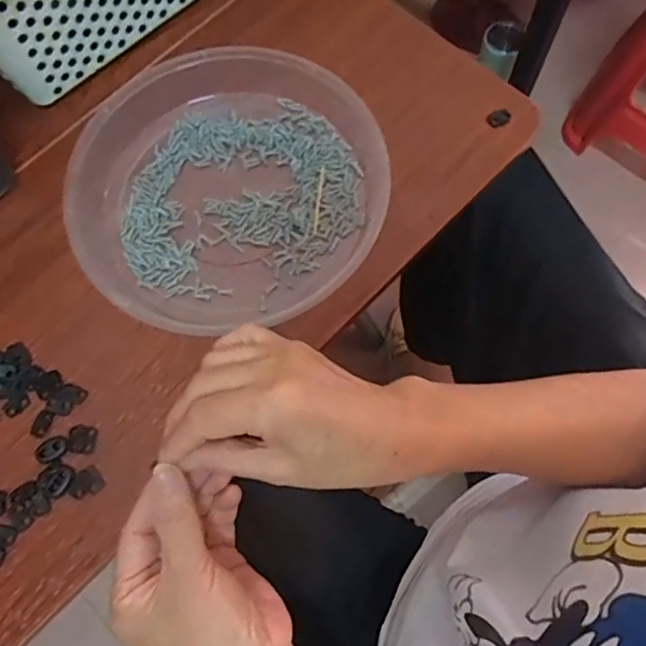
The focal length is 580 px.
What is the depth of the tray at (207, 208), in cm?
44.4
